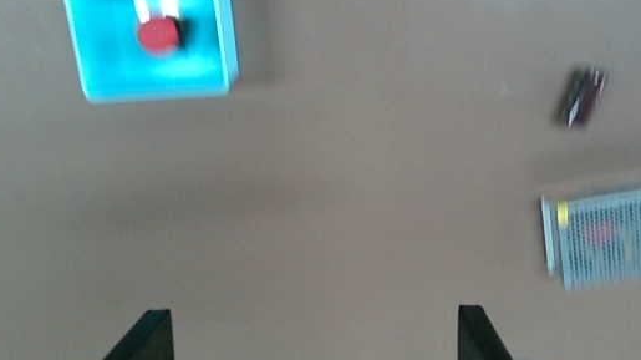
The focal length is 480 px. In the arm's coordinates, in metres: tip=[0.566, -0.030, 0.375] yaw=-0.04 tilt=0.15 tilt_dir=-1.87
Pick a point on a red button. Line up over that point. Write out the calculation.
Red button: at (158, 34)
Spot straight below the gripper: (352, 111)
Gap right in the image ~ -0.176 m
Gap up in the image ~ 0.090 m
Image right, in the arm's axes = (cos(yaw), sin(yaw)) = (cos(-0.04), sin(-0.04)) = (0.999, -0.040)
Image up, in the arm's axes = (-sin(yaw), cos(yaw)) = (0.040, 0.999)
Move = gap right * image right + gap up * image up = -0.176 * (0.999, -0.040) + 0.090 * (0.040, 0.999) = (-0.172, 0.097) m
New position = tip + move = (0.566, -0.030) + (-0.172, 0.097) = (0.394, 0.067) m
Distance to move = sqrt((-0.172)**2 + 0.097**2) = 0.197 m
Lined up already (within 0.02 m)? 0.197 >= 0.02, so no
